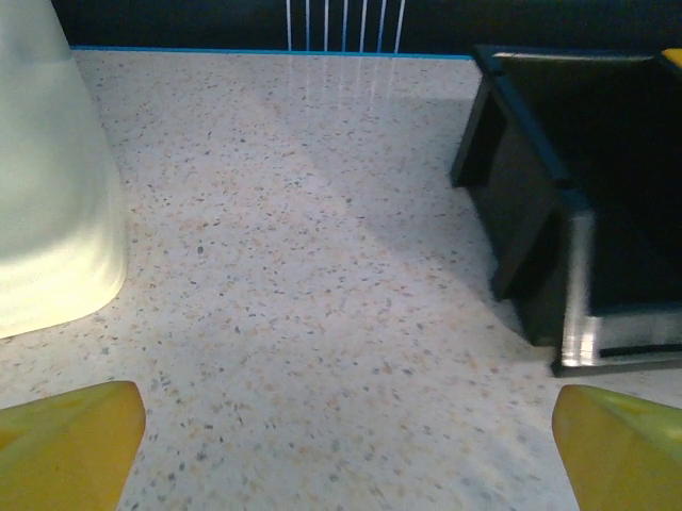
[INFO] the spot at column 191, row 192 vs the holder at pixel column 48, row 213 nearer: the holder at pixel column 48, row 213
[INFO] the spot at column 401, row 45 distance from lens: 432 mm
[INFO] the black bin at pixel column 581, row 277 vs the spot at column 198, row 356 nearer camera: the black bin at pixel column 581, row 277
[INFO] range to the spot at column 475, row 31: 424 mm
